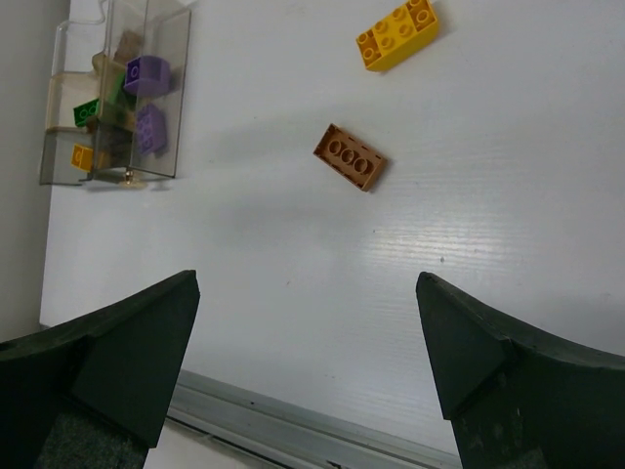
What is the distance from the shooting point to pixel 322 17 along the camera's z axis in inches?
14.36

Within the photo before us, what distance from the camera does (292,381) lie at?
34.8 cm

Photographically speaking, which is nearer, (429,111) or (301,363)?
(429,111)

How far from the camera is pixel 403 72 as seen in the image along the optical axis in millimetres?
312

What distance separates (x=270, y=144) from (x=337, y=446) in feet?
0.94

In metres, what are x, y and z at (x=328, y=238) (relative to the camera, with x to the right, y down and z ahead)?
(0.007, 0.006, 0.339)

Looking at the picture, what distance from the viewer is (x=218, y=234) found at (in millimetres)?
421

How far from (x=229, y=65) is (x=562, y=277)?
1.283 feet

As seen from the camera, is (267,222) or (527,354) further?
(267,222)

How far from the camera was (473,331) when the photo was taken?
9.4 centimetres

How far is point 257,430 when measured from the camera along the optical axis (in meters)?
0.38

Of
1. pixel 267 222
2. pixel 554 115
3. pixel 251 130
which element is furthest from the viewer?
pixel 251 130

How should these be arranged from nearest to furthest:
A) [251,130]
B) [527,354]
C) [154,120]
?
[527,354] → [251,130] → [154,120]

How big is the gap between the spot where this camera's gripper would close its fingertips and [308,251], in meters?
0.20

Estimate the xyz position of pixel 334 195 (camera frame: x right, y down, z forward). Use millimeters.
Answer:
(12, -32, 339)

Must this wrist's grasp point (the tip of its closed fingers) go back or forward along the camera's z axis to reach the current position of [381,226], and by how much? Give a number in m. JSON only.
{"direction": "forward", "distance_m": 0.162}

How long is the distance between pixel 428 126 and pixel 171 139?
323 millimetres

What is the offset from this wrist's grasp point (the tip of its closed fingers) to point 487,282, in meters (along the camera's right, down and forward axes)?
(0.120, 0.016, 0.113)

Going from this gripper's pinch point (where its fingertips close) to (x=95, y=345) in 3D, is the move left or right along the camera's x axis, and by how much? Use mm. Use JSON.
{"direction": "left", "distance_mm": 44}

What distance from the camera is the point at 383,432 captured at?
0.30m

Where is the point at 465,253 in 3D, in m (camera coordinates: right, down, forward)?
(0.103, 0.016, 0.273)

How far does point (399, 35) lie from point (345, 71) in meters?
0.06

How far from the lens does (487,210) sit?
266 mm

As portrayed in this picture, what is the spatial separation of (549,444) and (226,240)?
1.234 ft

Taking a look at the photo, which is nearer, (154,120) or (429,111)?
(429,111)

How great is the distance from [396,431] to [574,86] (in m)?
0.27

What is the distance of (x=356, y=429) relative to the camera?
311 millimetres
